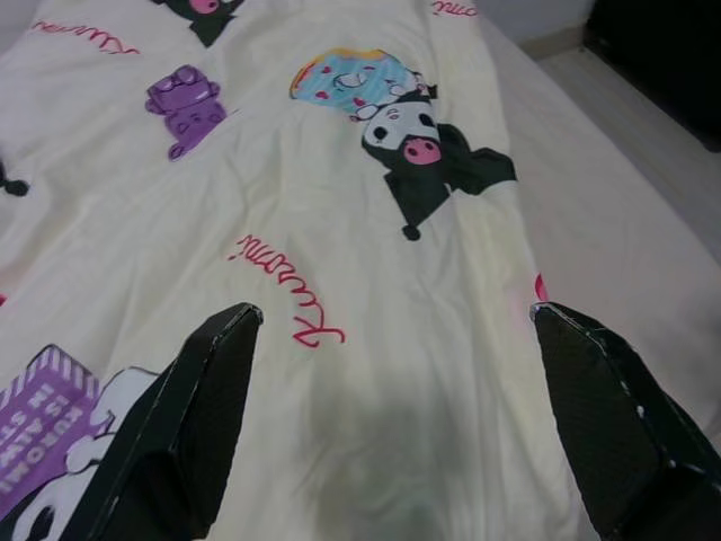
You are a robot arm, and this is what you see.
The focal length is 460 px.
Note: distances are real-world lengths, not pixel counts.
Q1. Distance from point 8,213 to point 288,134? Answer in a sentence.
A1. They're about 27.5 centimetres apart.

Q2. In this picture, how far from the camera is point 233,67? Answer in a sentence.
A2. That's 55.0 centimetres.

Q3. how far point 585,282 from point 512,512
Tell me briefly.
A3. 21.9 centimetres or so.

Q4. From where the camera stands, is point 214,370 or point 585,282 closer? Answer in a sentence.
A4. Point 214,370 is nearer.

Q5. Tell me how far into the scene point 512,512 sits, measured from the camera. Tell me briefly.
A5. Around 30.8 centimetres.

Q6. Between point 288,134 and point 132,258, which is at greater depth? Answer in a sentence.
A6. The more distant is point 288,134.

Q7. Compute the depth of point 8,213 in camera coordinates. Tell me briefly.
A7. About 42.9 centimetres from the camera.

